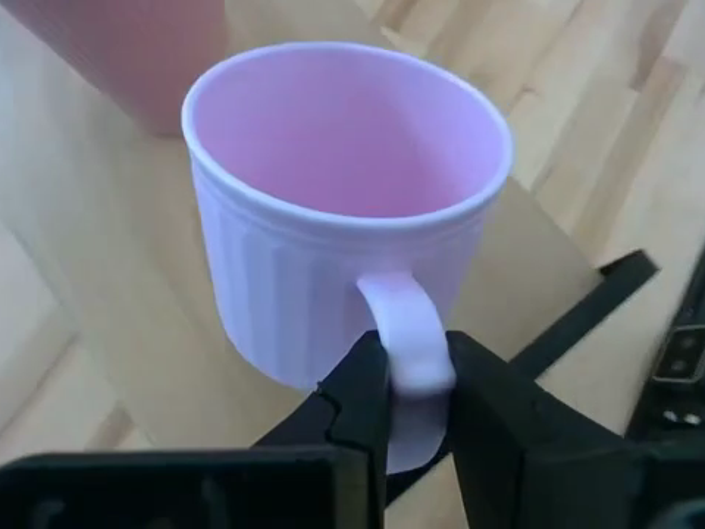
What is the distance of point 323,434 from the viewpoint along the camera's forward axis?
6.2cm

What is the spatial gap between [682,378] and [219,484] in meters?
0.35

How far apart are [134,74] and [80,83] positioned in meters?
0.07

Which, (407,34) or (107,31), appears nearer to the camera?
(107,31)

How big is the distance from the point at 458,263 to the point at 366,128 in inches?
2.61

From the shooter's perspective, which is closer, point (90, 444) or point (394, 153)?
point (394, 153)

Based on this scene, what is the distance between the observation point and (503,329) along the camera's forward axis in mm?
203

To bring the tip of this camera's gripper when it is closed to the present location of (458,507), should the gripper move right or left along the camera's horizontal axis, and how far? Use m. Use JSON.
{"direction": "right", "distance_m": 0.059}

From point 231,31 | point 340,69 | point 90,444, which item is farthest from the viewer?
point 90,444

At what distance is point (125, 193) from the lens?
216 mm

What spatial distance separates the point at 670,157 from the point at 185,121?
0.41 meters

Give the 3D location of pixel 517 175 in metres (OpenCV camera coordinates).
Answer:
(0.133, -0.071, 0.378)

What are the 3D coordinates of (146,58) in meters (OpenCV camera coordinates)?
(-0.073, -0.073, 0.171)

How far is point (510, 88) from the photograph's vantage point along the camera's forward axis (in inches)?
15.59

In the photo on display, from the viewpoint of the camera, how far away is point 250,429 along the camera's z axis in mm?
194

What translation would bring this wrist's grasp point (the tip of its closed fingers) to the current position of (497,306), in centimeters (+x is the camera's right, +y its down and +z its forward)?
(4.9, -0.2, 9.7)

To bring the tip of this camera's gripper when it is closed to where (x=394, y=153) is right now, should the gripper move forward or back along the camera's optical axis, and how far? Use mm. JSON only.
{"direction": "forward", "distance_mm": 56}

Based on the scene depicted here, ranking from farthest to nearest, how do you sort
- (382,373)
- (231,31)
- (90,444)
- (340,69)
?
(90,444)
(231,31)
(340,69)
(382,373)

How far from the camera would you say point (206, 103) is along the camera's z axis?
4.99 inches

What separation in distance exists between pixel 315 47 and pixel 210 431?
0.15 m

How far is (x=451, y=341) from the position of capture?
98mm

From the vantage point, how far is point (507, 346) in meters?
0.20

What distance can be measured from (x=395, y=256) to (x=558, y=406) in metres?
0.05

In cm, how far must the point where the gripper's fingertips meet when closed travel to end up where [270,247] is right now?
4.1

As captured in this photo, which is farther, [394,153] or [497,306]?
[497,306]

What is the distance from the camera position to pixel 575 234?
366 millimetres

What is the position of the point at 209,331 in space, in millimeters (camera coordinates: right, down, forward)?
(-60, 28, 203)
